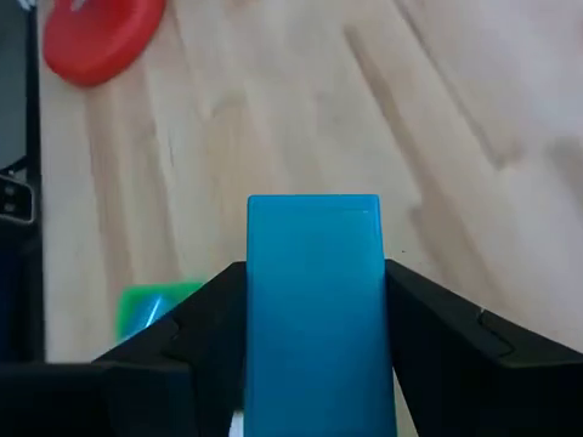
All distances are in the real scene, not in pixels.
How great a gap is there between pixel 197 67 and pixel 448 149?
22.8 centimetres

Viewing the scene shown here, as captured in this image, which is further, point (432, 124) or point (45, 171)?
point (45, 171)

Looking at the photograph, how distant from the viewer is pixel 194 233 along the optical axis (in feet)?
1.00

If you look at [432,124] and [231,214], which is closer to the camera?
[432,124]

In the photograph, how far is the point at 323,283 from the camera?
0.09m

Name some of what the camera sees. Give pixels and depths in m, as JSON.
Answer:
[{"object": "plain teal block", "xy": [315, 302], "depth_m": 0.091}]

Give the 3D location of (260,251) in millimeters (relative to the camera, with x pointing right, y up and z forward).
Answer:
(-7, -8, 94)

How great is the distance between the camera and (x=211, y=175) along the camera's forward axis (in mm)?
313

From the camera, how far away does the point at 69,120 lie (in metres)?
0.40

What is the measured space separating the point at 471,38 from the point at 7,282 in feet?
1.43

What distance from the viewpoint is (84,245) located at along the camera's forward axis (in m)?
0.34

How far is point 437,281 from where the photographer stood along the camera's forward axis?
0.796ft

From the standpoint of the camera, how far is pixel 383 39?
0.987ft

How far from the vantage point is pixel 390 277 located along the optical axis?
95 millimetres

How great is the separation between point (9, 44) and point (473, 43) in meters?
0.55

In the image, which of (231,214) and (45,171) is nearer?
(231,214)

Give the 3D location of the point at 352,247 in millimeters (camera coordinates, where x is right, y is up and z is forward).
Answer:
(14, -7, 94)

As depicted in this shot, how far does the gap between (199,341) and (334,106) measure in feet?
0.86
